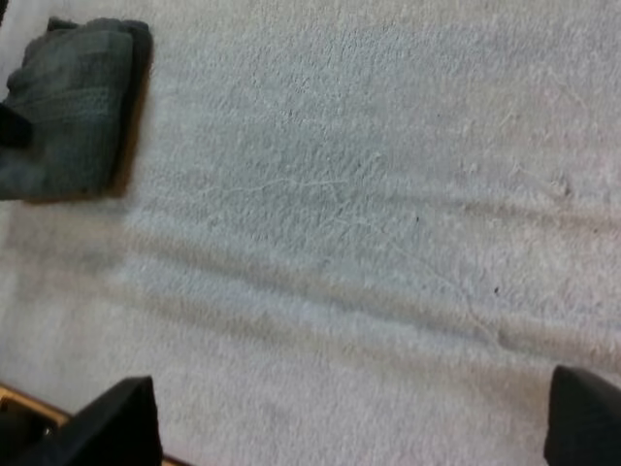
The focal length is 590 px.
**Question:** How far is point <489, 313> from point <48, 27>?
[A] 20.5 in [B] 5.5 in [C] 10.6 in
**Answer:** [A]

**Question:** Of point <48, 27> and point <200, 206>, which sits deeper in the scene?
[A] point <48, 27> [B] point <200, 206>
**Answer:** [A]

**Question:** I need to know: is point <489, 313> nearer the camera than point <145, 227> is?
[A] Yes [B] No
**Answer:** [A]

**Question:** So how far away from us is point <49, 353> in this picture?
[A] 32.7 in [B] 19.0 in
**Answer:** [B]

